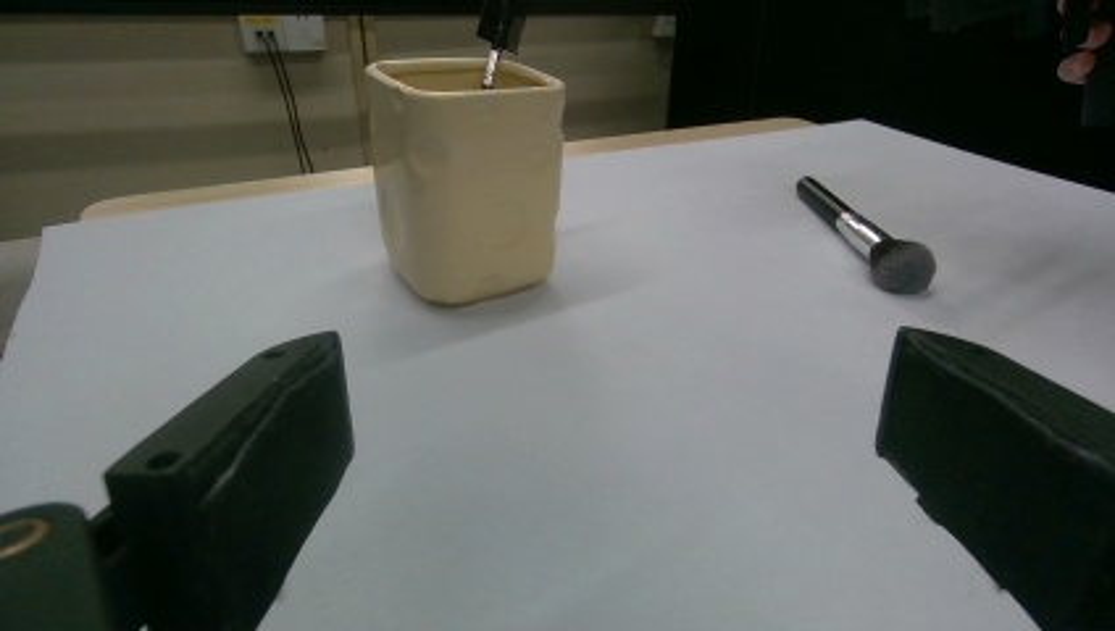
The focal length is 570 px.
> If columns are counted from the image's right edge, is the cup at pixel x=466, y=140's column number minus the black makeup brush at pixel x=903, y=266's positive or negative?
positive
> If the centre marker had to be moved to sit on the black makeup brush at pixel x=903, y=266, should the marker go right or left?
right
